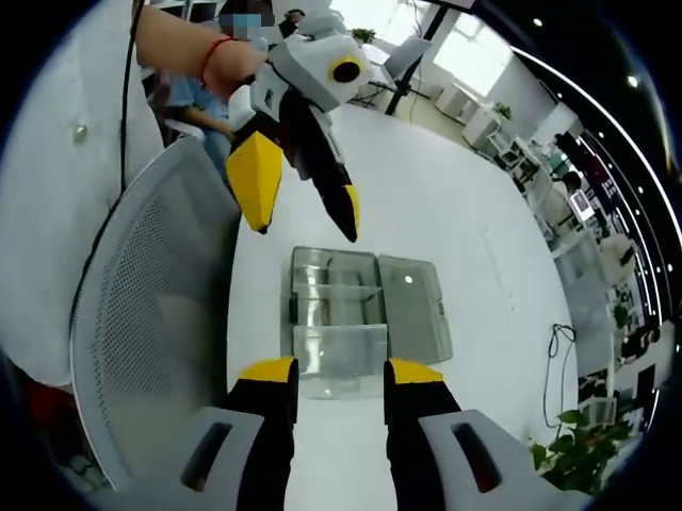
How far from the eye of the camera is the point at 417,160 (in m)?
0.58

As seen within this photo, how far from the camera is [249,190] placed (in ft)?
0.29

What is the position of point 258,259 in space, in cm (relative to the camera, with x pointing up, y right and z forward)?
(0.2, -11.8, 30.4)

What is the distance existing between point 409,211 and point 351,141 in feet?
0.80

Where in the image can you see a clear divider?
(341,356)

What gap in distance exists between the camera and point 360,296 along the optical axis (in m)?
0.31

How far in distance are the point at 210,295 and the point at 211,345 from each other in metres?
0.07

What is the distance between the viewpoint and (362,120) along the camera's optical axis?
0.60m

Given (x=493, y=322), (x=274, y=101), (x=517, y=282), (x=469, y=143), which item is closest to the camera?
(x=274, y=101)

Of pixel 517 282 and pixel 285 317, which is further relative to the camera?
pixel 517 282

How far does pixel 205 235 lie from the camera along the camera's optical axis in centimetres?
26.1

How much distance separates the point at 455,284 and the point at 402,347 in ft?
0.65

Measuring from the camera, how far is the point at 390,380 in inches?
3.45

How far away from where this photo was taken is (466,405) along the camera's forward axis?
0.942 ft

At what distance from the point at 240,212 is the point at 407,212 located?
1.062ft

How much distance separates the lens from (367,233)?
1.269 ft

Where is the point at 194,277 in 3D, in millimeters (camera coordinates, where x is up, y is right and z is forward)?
(-21, -186, 240)

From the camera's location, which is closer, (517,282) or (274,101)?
(274,101)
